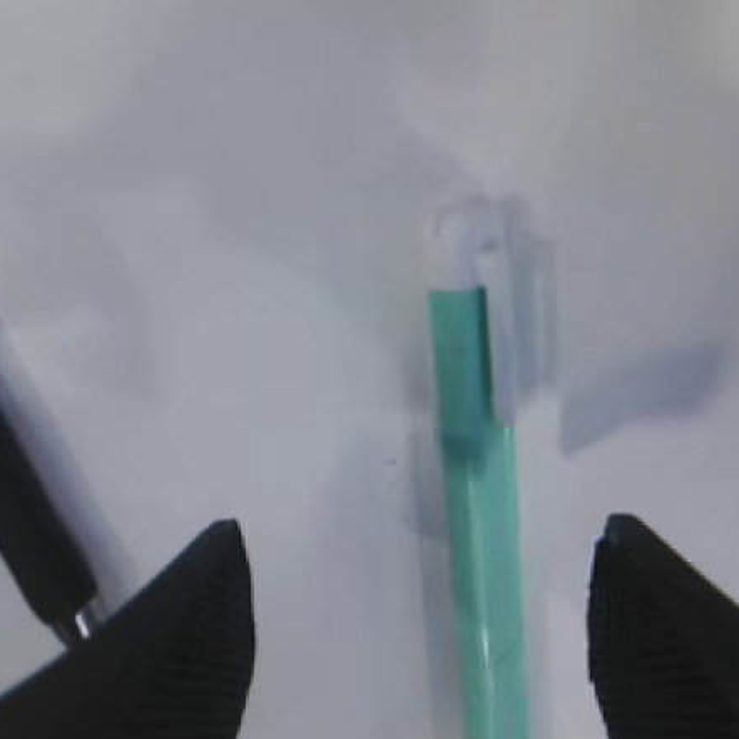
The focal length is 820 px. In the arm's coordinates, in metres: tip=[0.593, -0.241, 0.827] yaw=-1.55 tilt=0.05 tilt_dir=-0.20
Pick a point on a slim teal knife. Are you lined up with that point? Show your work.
Slim teal knife: at (482, 504)
Spot straight below the gripper: (413, 441)
Gap right in the image ≈ 0.012 m
Gap up in the image ≈ -0.007 m
Image right, in the arm's axes = (cos(yaw), sin(yaw)) = (cos(-1.55), sin(-1.55)) = (0.021, -1.000)
Image up, in the arm's axes = (-sin(yaw), cos(yaw)) = (1.000, 0.021)
Move = gap right × image right + gap up × image up = 0.012 × (0.021, -1.000) + (-0.007) × (1.000, 0.021) = (-0.007, -0.012) m
New position = tip + move = (0.593, -0.241) + (-0.007, -0.012) = (0.586, -0.253) m
Length of the move = √((-0.007)² + (-0.012)²) = 0.014 m
Lined up (within 0.02 m)? 0.014 < 0.02, so yes
